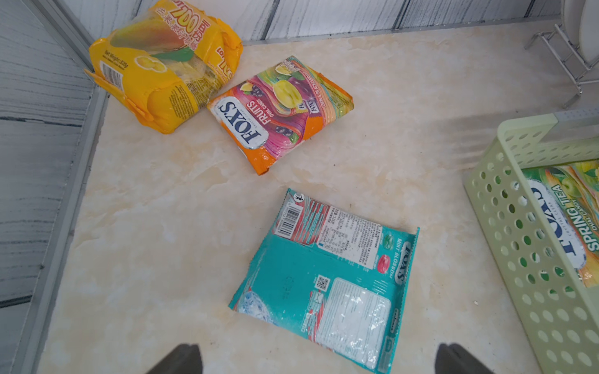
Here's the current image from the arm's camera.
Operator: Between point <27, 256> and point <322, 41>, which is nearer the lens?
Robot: point <27, 256>
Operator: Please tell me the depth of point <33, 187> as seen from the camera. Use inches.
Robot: 13.3 in
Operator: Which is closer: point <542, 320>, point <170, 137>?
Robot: point <542, 320>
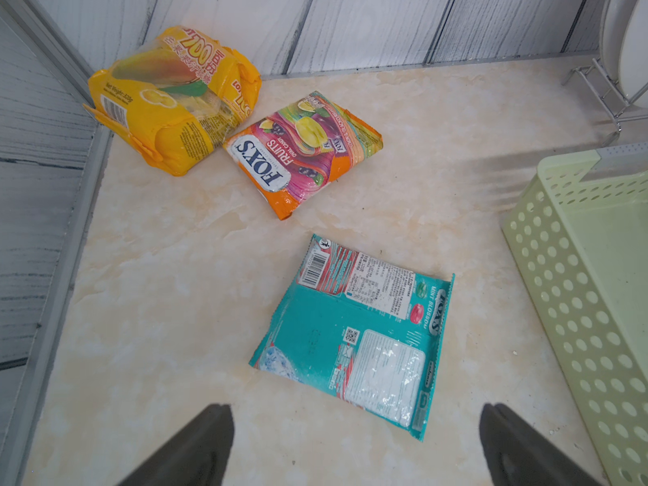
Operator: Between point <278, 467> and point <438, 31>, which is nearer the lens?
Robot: point <278, 467>
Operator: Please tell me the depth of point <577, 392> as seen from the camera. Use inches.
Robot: 8.2 in
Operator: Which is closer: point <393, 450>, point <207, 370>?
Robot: point <393, 450>
